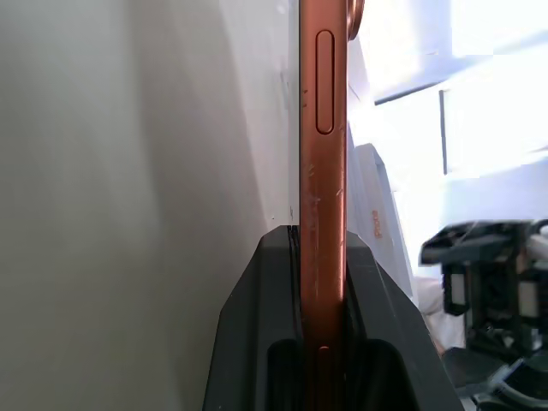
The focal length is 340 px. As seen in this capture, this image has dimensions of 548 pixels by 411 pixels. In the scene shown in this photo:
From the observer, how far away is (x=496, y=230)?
0.664ft

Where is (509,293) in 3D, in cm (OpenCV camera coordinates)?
(13.2, 4.9, 18.7)

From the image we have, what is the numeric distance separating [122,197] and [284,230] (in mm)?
44

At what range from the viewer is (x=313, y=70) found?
0.065m

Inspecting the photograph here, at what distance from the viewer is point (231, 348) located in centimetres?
5.6

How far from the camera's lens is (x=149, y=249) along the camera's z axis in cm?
9.3

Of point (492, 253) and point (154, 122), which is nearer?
point (154, 122)

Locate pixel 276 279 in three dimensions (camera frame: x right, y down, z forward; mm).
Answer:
(1, 15, 68)

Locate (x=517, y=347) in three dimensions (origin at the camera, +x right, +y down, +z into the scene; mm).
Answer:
(134, 78, 184)

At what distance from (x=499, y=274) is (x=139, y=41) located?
214mm

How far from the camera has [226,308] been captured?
6.3 cm

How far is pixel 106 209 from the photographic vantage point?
84mm

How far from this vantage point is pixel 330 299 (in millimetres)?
63

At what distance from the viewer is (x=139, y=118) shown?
0.101 meters

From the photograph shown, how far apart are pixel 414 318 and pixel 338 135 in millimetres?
36

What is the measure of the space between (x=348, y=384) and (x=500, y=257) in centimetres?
17.5

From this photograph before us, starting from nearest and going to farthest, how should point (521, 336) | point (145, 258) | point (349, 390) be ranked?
1. point (349, 390)
2. point (145, 258)
3. point (521, 336)

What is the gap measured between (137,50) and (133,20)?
0.034 feet

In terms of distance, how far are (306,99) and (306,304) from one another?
0.128ft

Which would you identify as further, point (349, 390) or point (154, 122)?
point (154, 122)

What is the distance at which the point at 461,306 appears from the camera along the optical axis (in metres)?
0.200

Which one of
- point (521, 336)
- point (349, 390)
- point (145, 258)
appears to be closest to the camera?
point (349, 390)

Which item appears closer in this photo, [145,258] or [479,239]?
[145,258]
